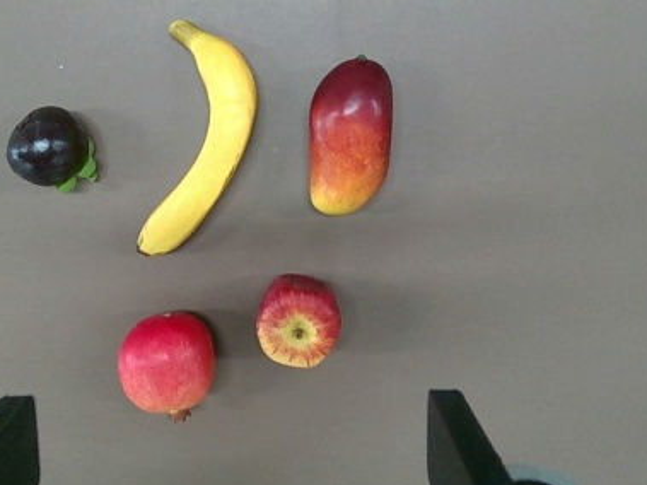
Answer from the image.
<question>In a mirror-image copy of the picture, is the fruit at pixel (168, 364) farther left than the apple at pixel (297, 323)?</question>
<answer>No</answer>
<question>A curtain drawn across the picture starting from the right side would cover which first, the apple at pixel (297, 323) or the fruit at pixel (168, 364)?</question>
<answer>The apple</answer>
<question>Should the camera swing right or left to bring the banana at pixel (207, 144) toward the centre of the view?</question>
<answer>Left</answer>
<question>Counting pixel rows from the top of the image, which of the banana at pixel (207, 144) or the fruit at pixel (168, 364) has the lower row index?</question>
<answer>The banana</answer>
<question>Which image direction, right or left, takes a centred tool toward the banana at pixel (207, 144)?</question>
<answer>Left</answer>
